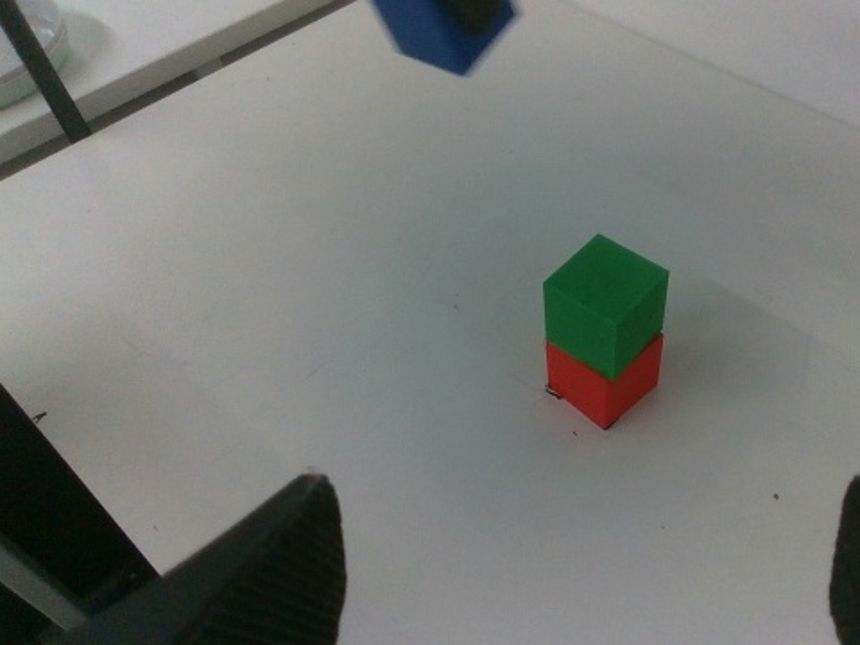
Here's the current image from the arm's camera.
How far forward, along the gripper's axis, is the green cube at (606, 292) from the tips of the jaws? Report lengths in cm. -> 30.5cm
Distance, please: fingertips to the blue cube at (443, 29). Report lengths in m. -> 0.321m
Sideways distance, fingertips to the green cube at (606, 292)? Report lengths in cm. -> right: 2.4cm
